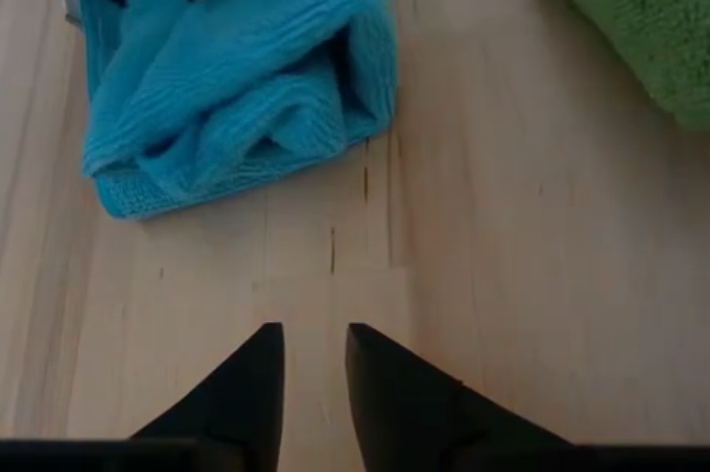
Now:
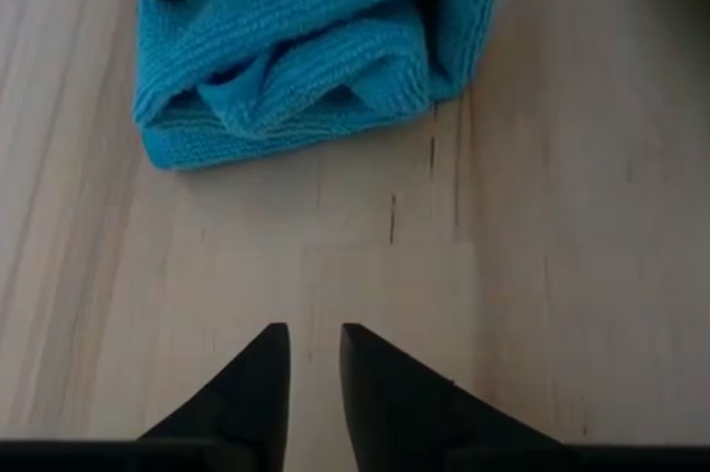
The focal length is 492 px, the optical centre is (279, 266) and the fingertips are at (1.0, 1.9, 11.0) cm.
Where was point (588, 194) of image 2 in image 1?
[507, 215]
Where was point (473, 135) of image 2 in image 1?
[401, 165]
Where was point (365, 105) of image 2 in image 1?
[287, 149]
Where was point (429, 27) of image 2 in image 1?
[342, 75]
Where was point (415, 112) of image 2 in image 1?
[335, 150]
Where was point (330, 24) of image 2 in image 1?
[241, 90]
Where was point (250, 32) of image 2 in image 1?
[170, 105]
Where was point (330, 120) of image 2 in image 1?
[262, 164]
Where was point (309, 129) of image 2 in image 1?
[247, 173]
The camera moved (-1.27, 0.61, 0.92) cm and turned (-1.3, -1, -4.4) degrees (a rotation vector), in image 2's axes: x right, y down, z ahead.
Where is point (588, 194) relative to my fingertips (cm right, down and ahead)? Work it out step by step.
Match in image 1: (507, 215)
Lens distortion: small
Without the rotation = (507, 215) rotated by (1.3, 1, 4.4) degrees = (522, 221)
Parallax in x = 522 − 588 = -66 px
Pixels from centre = 522 − 279 = 243 px
Depth = (focal length × move right − pixels from centre × move ahead) ÷ parallax = (492 × (-1.27) − 243 × 0.92) ÷ (-66) = (-624.84 − 223.56) ÷ (-66) = -848.4 ÷ (-66) = 12.9 cm
Right of the camera = (x − centre x) × depth ÷ focal length = (588 − 279) × 12.9 ÷ 492 = 8.1 cm
Down from the camera = (y − centre y) × depth ÷ focal length = (194 − 266) × 12.9 ÷ 492 = -1.9 cm
Offset = (right, down, depth) − fingertips = (8.1, -1.9, 12.9) − (1.0, 1.9, 11.0) = (7.1, -3.8, 1.9) cm
If I closed now, would that point be between the fingertips? no
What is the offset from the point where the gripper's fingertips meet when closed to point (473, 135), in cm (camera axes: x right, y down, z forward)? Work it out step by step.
Match in image 1: (401, 165)
Lens distortion: small
Without the rotation = (401, 165) rotated by (1.3, 1, 4.4) degrees = (419, 163)
Parallax in x = 419 − 473 = -54 px
Pixels from centre = 419 − 279 = 140 px
Depth = (focal length × move right − pixels from centre × move ahead) ÷ parallax = (492 × (-1.27) − 140 × 0.92) ÷ (-54) = (-624.84 − 128.8) ÷ (-54) = -753.64 ÷ (-54) = 14.0 cm
Right of the camera = (x − centre x) × depth ÷ focal length = (473 − 279) × 14.0 ÷ 492 = 5.5 cm
Down from the camera = (y − centre y) × depth ÷ focal length = (135 − 266) × 14.0 ÷ 492 = -3.7 cm
Offset = (right, down, depth) − fingertips = (5.5, -3.7, 14.0) − (1.0, 1.9, 11.0) = (4.5, -5.6, 3.0) cm
If I closed now, would that point be between the fingertips? no
